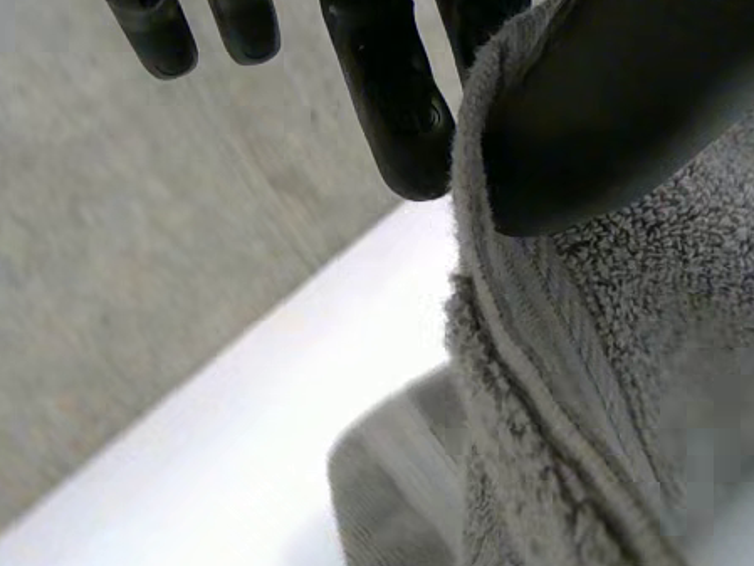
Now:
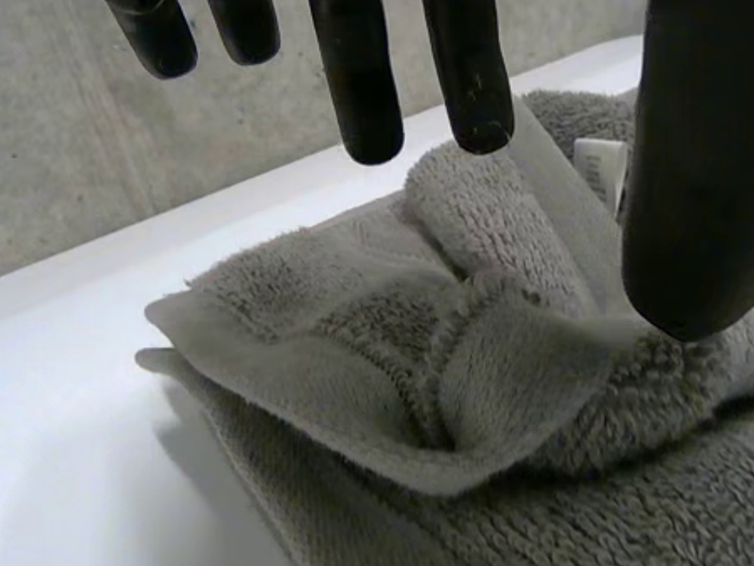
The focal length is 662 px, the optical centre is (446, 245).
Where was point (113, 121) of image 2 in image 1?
[278, 205]
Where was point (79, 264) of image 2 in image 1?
[293, 319]
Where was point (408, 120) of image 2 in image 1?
hidden
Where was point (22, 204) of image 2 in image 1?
[234, 285]
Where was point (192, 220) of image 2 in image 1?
[360, 266]
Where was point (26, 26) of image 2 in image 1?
[206, 153]
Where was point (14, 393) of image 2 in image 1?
[334, 412]
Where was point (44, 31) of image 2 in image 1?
[218, 152]
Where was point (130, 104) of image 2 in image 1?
[286, 189]
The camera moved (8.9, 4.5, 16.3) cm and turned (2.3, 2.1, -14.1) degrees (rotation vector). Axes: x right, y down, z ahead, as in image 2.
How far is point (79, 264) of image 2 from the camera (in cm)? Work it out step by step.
In image 1: (293, 319)
Lens distortion: small
Corrected for the turn = (293, 319) rotated by (-2.3, -2.1, 14.1) degrees = (250, 303)
Parallax in x = 250 - 79 = 171 px
Pixels from centre = 250 - 446 = -196 px
Depth = (focal length * move right - pixels from centre * move ahead) / parallax = (662 * 8.9 - (-196) * 16.3) / 171 = (5891.8 - (-3194.8)) / 171 = 9086.6 / 171 = 53.1 cm
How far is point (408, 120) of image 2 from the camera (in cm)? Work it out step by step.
In image 1: hidden, so can't triangulate
Depth: about 72.7 cm
